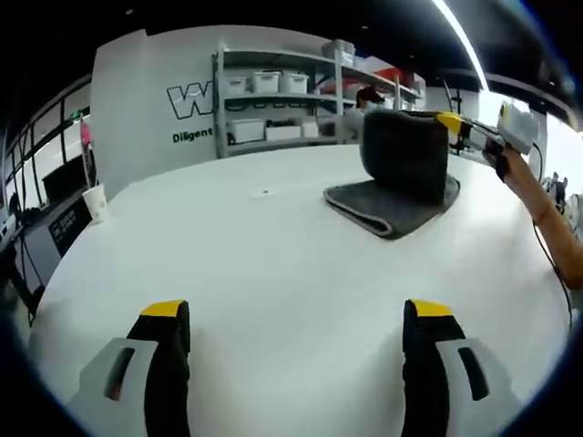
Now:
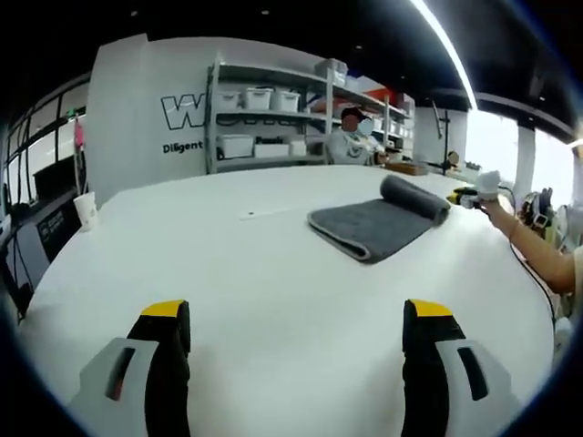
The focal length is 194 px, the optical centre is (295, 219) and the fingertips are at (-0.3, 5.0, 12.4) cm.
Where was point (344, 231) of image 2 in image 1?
[363, 207]
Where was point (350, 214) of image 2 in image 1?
[368, 190]
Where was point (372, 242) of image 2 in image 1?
[393, 217]
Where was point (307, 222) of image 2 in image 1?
[323, 198]
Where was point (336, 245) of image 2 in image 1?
[355, 220]
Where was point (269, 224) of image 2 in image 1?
[282, 202]
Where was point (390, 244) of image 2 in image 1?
[411, 220]
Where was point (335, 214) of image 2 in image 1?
[353, 190]
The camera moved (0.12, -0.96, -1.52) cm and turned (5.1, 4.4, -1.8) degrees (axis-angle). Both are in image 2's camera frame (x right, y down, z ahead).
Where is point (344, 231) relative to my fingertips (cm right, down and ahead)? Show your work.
Same point in image 1: (363, 207)
Lens distortion: small
Without the rotation = (363, 207) rotated by (-5.1, -4.4, 1.8) degrees = (347, 226)
Shift in y = 226 - 231 = -5 px, too small to triangulate
Depth by eye ~ 29.2 cm
Right of the camera ~ 7.6 cm
Down from the camera ~ 1.9 cm
From the fingertips = (right, down, depth) - fingertips = (7.6, 1.9, 29.2) - (-0.3, 5.0, 12.4) = (7.9, -3.1, 16.8) cm
Between the fingers? no
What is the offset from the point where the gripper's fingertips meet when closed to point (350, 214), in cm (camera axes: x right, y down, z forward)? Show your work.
Same point in image 1: (368, 190)
Lens distortion: small
Without the rotation = (368, 190) rotated by (-5.1, -4.4, 1.8) degrees = (351, 210)
Shift in y = 210 - 214 = -4 px, too small to triangulate
Depth by eye ~ 36.2 cm
Right of the camera ~ 10.5 cm
Down from the camera ~ -0.9 cm
From the fingertips = (right, down, depth) - fingertips = (10.5, -0.9, 36.2) - (-0.3, 5.0, 12.4) = (10.8, -5.9, 23.8) cm
Between the fingers? no
